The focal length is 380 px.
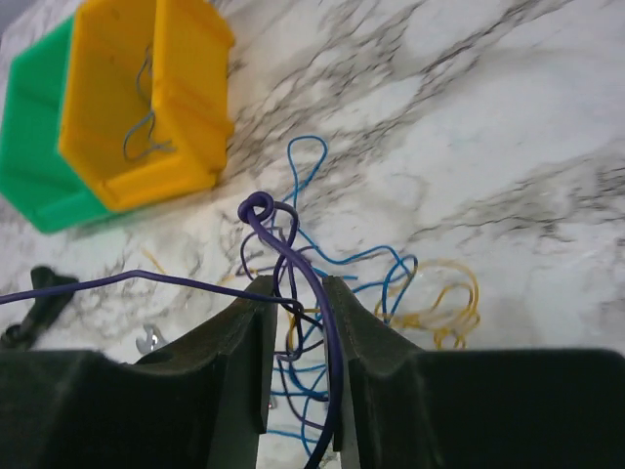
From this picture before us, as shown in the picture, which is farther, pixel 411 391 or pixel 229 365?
pixel 229 365

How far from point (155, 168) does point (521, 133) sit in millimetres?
252

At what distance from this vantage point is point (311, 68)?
0.294 metres

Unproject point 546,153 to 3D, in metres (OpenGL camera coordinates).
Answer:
(0.122, 0.044, -0.200)

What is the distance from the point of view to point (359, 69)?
0.889 ft

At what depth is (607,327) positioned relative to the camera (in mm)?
174

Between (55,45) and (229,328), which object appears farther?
(55,45)

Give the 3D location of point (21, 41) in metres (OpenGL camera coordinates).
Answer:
(-0.483, 0.321, -0.625)

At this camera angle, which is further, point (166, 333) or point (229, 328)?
point (166, 333)

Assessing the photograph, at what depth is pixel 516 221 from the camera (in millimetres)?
202

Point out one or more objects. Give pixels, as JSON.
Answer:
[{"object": "purple strand", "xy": [293, 256]}]

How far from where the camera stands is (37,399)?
0.032 m

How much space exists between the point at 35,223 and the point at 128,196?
14.2 centimetres

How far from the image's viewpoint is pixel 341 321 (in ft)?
0.319

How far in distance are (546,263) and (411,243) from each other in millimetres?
70

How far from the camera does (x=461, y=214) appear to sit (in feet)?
0.712

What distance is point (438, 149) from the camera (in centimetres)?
23.1

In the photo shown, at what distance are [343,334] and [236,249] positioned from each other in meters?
0.219
